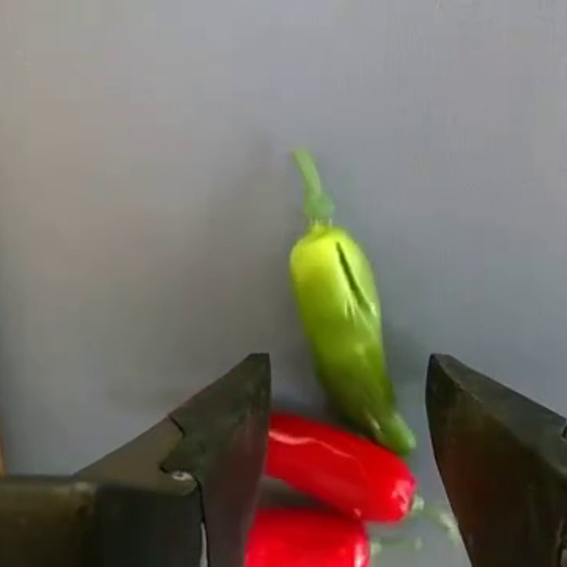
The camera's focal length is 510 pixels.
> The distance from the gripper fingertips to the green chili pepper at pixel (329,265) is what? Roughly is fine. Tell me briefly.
About 3cm straight-line.
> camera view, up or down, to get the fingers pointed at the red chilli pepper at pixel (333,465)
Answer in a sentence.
Head down to aim at the red chilli pepper at pixel (333,465).
